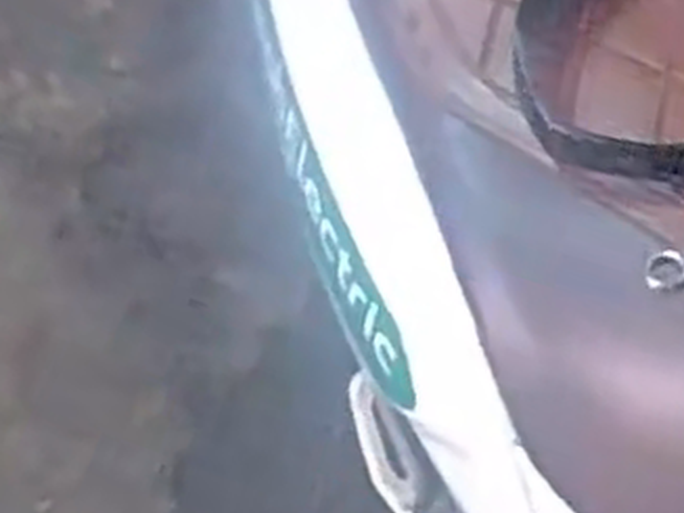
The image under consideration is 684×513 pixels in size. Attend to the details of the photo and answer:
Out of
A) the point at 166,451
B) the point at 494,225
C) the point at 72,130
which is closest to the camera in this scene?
the point at 494,225

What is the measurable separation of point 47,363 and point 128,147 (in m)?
0.270

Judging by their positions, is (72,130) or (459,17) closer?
(459,17)

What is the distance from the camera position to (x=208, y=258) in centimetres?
152.6

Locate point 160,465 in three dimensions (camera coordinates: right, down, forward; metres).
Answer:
(-0.180, 0.211, 1.456)

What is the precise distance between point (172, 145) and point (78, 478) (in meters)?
0.387

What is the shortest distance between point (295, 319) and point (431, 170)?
2.429ft

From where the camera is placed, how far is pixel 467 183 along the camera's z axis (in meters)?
0.730

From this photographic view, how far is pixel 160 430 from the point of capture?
1.477 metres

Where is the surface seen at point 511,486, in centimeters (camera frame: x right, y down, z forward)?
(11.7, 16.0, 96.4)

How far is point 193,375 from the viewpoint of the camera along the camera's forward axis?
1.496 meters

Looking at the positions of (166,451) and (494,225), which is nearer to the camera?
(494,225)

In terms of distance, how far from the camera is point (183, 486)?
4.725ft

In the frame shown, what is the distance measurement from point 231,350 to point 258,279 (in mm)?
80

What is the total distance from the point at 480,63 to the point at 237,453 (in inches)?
31.56

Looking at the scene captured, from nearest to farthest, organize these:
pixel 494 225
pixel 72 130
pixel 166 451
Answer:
pixel 494 225 < pixel 166 451 < pixel 72 130

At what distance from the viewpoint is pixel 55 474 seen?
4.877 feet

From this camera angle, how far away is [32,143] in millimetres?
1665

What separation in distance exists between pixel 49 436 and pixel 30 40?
20.10 inches

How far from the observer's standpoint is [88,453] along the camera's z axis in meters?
1.485

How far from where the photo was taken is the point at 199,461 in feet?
4.761

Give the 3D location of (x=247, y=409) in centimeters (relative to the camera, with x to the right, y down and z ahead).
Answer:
(-9.4, 15.6, 146.3)
